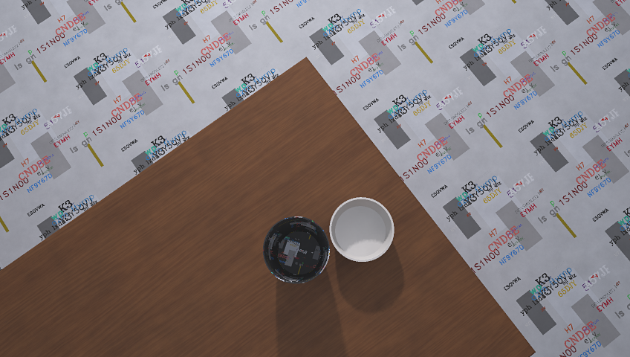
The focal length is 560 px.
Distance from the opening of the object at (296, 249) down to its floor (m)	0.079
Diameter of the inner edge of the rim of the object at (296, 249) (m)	0.082
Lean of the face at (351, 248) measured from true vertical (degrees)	89
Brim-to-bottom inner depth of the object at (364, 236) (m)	0.030
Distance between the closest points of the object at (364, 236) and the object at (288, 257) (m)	0.009
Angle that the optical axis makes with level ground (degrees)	79
